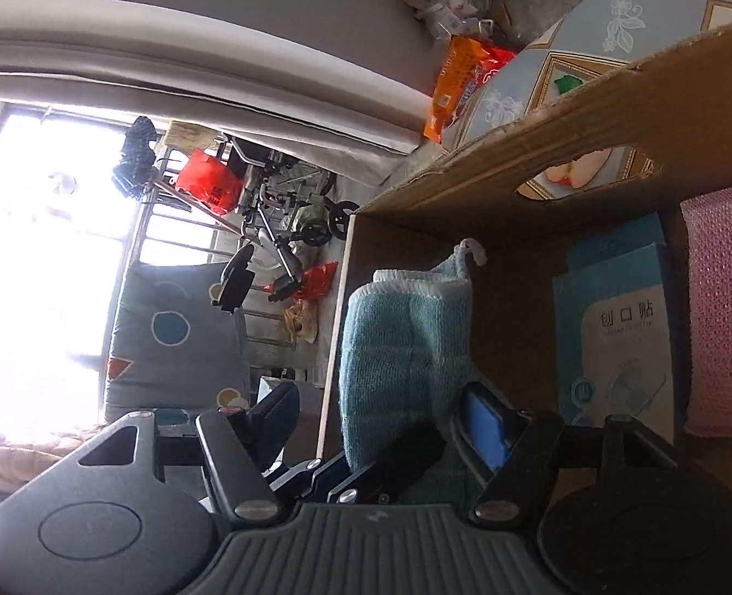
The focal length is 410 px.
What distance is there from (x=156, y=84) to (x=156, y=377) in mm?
1571

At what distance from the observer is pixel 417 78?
1.278 metres

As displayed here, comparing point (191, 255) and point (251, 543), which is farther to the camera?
point (191, 255)

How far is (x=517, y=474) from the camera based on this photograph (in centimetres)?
6.7

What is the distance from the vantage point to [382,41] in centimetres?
124.1

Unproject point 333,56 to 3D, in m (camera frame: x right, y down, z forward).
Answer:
(-0.109, -0.772, 1.147)

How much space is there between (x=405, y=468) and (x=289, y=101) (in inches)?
54.89

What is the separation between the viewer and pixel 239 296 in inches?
77.54

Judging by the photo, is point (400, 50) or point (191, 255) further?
point (191, 255)

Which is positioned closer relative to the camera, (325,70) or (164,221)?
(325,70)

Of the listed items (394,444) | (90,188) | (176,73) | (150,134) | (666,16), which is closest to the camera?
(394,444)

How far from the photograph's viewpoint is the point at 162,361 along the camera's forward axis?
2.100m

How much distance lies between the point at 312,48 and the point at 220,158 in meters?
0.960

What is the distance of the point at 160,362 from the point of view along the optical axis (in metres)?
2.095

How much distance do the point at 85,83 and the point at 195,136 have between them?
1253 millimetres

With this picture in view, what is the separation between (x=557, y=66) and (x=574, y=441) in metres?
0.341

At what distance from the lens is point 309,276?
208.9 cm

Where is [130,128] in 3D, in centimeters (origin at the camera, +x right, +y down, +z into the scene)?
(-125.6, -88.9, 177.8)

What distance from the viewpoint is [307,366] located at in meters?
2.228

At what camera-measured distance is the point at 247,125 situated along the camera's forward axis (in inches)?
52.24

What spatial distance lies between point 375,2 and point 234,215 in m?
1.478

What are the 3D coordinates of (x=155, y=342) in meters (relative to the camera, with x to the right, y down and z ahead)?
(-1.198, 0.258, 2.105)

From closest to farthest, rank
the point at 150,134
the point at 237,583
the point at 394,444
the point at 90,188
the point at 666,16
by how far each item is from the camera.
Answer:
the point at 237,583 → the point at 394,444 → the point at 666,16 → the point at 150,134 → the point at 90,188
